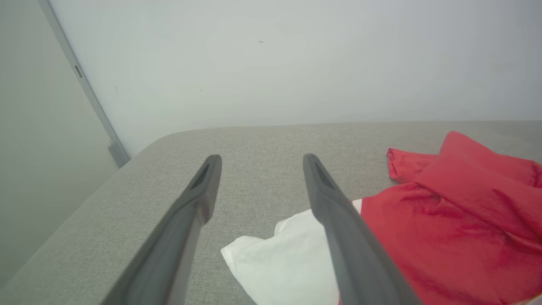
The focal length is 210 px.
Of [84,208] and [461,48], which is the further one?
[461,48]

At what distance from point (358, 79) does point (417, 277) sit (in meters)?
0.527

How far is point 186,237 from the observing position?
0.219 feet

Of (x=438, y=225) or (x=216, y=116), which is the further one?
(x=216, y=116)

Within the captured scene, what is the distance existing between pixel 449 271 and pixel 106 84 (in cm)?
95.2

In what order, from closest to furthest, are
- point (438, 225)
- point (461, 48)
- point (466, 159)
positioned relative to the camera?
point (438, 225)
point (466, 159)
point (461, 48)

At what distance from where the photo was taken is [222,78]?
63.2 centimetres

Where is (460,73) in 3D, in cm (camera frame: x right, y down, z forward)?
(52.1, -20.3, 53.6)

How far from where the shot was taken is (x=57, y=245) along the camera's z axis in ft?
0.883

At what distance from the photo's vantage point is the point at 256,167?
1.128ft

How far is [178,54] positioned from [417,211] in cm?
68.1

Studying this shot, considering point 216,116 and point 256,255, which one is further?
point 216,116

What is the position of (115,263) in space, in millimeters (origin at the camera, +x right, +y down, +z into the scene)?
(-179, 136, 230)

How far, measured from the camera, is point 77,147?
2.182 ft

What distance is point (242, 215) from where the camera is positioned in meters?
0.262

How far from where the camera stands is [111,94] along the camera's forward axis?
0.715 m

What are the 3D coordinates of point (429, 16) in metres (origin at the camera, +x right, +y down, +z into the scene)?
(0.392, -0.320, 0.480)

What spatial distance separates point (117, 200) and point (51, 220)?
0.497 metres

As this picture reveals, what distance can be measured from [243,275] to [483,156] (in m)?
0.328

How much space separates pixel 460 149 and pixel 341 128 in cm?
20.3

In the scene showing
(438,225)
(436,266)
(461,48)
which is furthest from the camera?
(461,48)

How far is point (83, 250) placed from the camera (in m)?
0.252

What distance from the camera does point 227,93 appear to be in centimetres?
65.8
